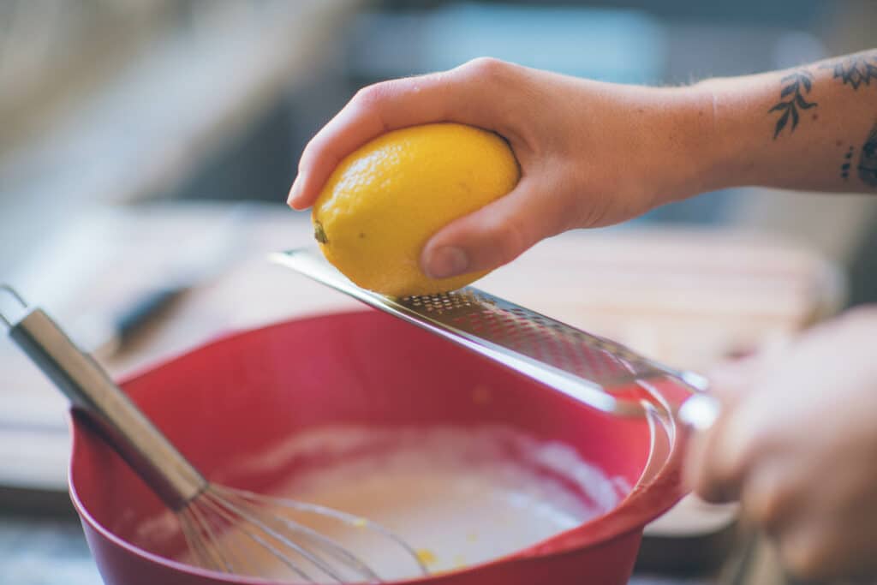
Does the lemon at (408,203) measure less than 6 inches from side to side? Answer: yep
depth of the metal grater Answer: Roughly 18.7 inches from the viewpoint.
